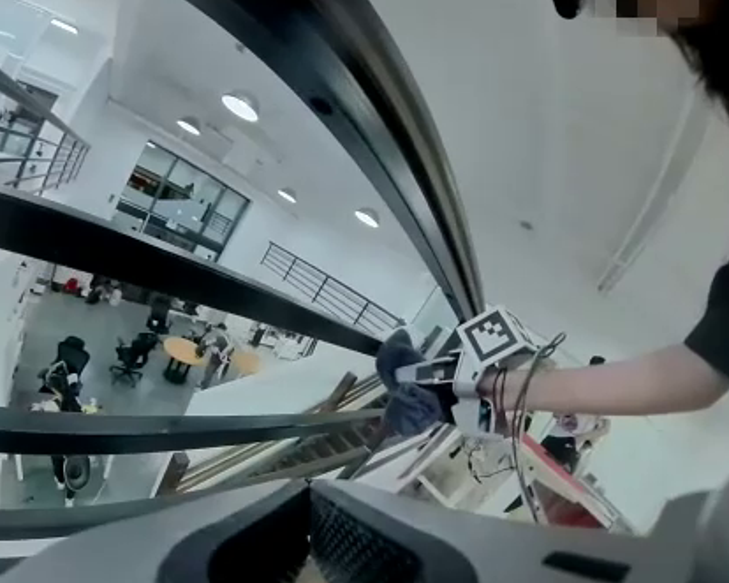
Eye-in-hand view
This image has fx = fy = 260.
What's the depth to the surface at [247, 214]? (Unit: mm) 8562 mm or so.
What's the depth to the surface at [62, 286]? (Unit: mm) 4490 mm or so.
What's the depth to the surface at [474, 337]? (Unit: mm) 344 mm or so.
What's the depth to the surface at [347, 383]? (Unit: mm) 3897 mm or so.
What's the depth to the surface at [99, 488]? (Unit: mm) 1677 mm or so.
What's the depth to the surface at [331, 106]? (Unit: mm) 214 mm or so.
